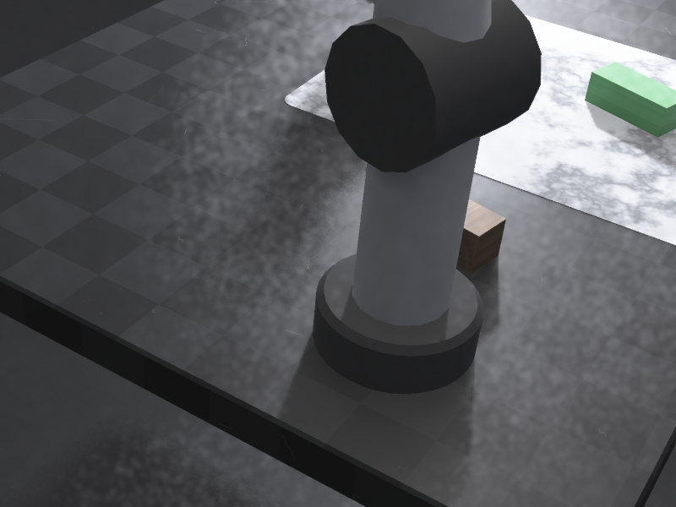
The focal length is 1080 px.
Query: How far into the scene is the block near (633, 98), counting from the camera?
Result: 846 mm
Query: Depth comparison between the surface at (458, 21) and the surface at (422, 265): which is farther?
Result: The surface at (422, 265)
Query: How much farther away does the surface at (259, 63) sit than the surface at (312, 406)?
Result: 315 mm
